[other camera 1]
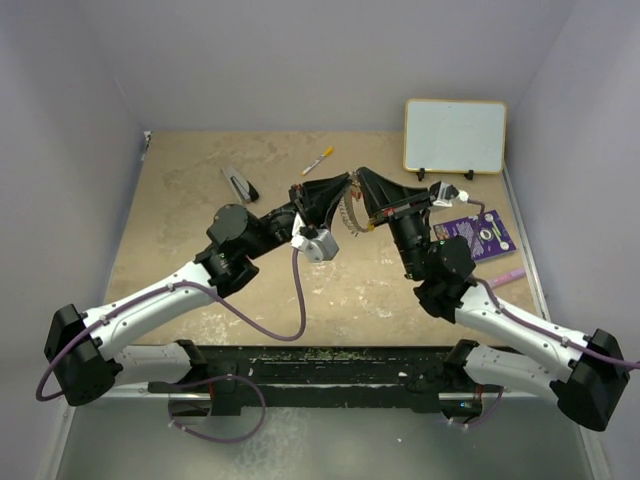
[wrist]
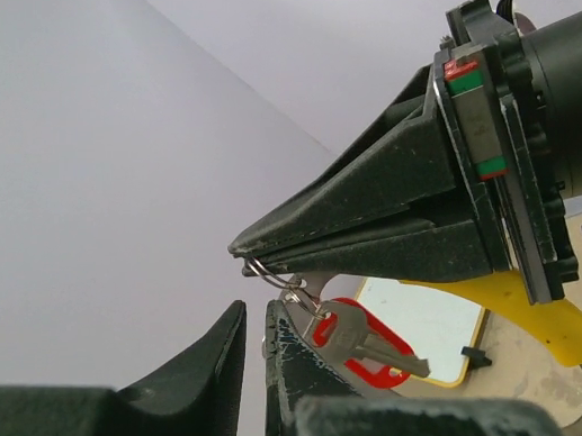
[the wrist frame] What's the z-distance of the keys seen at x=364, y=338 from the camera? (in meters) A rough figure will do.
0.15 m
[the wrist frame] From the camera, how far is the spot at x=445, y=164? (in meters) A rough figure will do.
0.12 m
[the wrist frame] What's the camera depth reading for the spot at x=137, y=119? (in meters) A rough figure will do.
0.73 m
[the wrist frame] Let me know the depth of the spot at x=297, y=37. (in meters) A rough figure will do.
0.74 m
